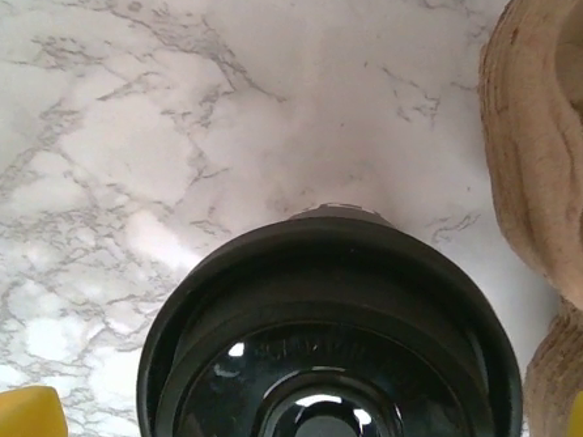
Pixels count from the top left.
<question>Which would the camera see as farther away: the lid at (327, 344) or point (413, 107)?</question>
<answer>Point (413, 107)</answer>
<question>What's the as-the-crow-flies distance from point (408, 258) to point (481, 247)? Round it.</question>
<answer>12 centimeters</answer>
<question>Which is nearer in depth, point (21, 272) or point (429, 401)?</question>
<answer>Point (429, 401)</answer>
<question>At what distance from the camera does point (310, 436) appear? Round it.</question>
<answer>10 centimeters</answer>
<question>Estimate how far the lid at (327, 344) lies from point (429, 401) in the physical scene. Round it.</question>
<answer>2 centimeters</answer>
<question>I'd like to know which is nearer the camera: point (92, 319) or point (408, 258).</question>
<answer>Point (408, 258)</answer>
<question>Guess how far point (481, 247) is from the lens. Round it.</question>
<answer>21 centimeters</answer>
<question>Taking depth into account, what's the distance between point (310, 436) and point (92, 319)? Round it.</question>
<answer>17 centimeters</answer>
